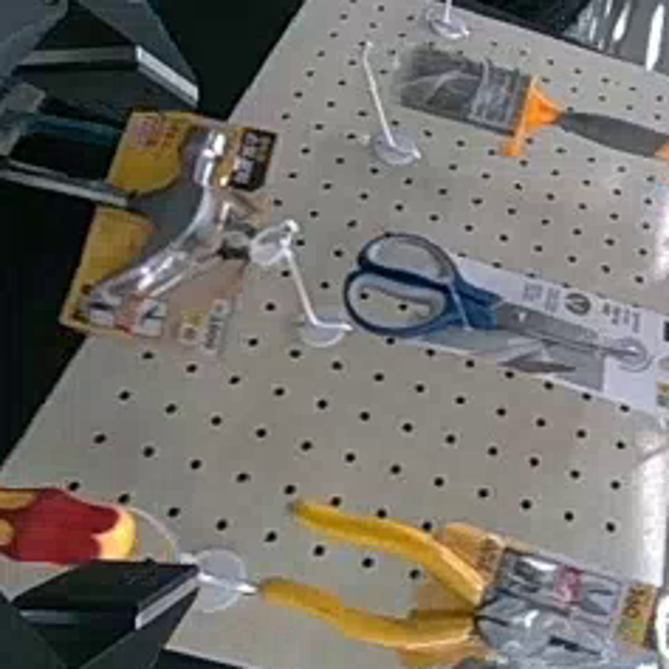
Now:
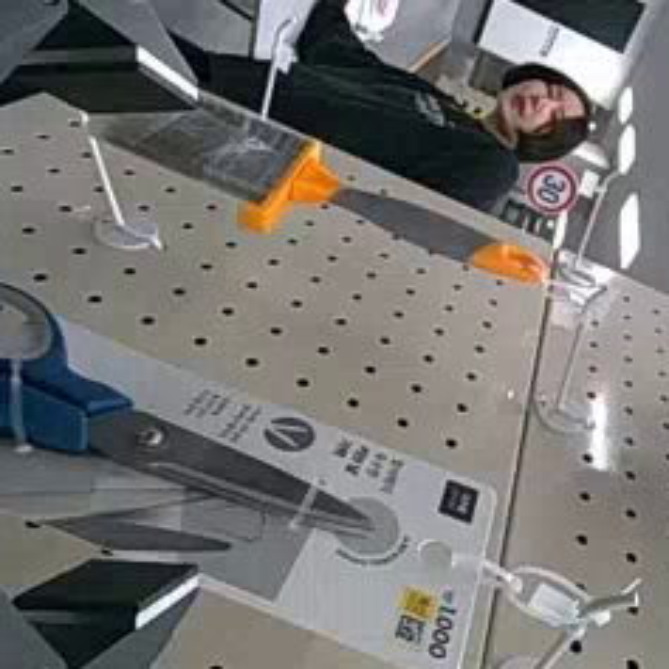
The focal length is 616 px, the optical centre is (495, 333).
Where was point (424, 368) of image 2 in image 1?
[612, 225]
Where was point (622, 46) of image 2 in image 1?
out of view
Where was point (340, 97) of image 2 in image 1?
out of view
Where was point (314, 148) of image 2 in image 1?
[532, 83]
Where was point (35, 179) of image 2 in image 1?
[323, 114]
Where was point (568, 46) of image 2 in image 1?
out of view
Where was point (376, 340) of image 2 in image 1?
[576, 207]
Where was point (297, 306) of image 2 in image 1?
[517, 187]
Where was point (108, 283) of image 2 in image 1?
[401, 193]
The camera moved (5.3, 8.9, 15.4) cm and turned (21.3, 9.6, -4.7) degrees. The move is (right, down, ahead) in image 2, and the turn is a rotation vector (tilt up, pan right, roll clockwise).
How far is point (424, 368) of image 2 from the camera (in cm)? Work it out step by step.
Same point in image 1: (612, 225)
Lens distortion: small
Without the rotation = (612, 225) rotated by (-21.3, -9.6, 4.7) degrees = (506, 463)
Disparity in y = 463 - 368 = 95 px
Pixels from centre = 463 - 333 = 130 px
Depth = (focal length · move down - pixels from centre · move ahead) / disparity = (616 · 8.9 - 130 · 15.4) / 95 = (5482.4 - 2002) / 95 = 3480.4 / 95 = 36.6 cm
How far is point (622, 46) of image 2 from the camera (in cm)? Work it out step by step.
Same point in image 1: out of view, so can't triangulate
Estimated depth ≈ 454.8 cm
